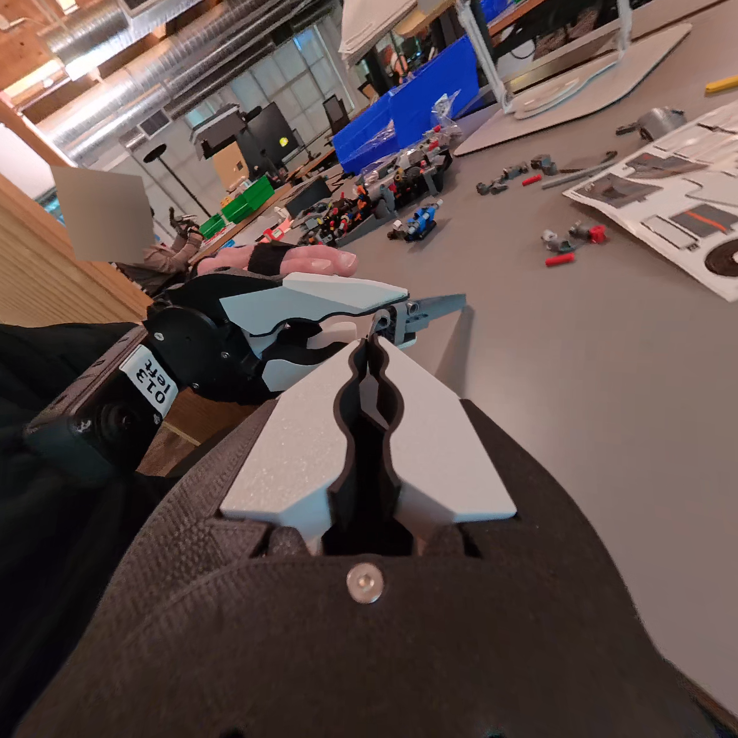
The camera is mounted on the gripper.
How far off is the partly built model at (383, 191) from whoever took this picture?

412 mm.

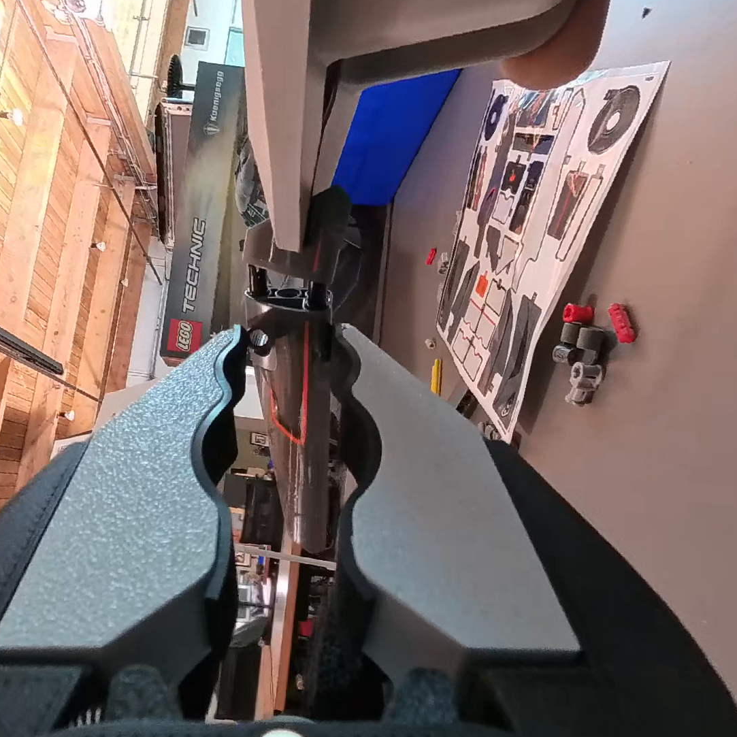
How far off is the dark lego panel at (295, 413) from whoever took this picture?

142 mm.

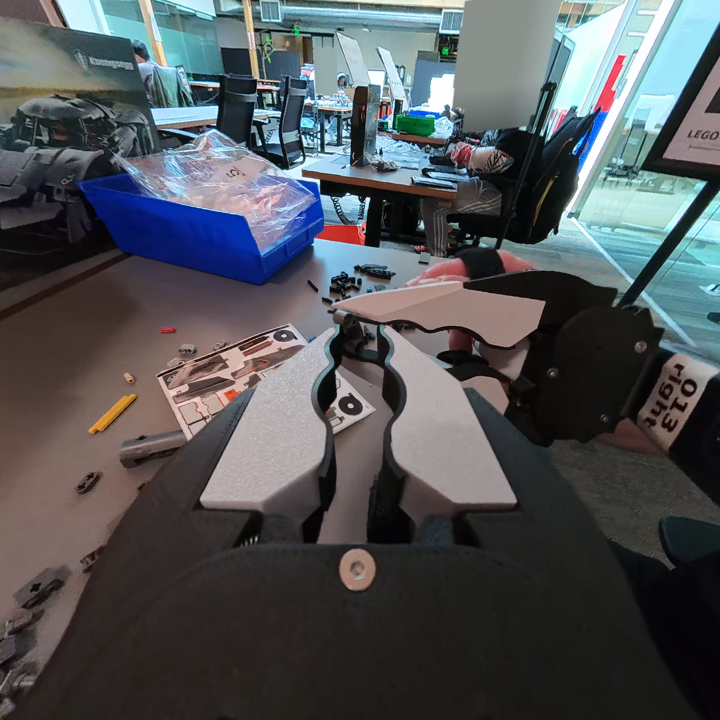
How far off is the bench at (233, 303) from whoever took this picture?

410 mm.

